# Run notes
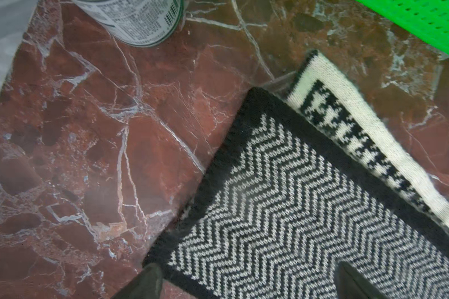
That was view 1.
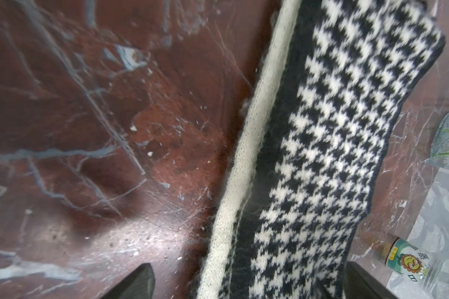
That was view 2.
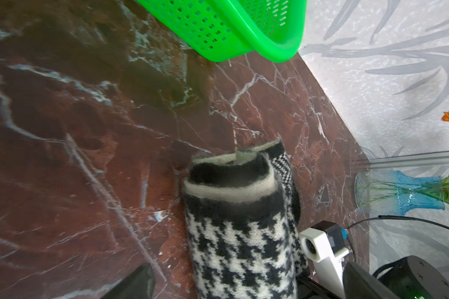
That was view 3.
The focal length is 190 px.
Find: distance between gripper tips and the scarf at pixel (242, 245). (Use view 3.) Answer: about 6.1 centimeters
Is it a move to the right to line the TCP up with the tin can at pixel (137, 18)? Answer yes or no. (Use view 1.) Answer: no
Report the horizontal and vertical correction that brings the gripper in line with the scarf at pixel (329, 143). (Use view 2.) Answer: right: 7.1 centimeters and up: 3.0 centimeters
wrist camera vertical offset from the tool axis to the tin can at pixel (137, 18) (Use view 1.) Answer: up: 11.5 centimeters
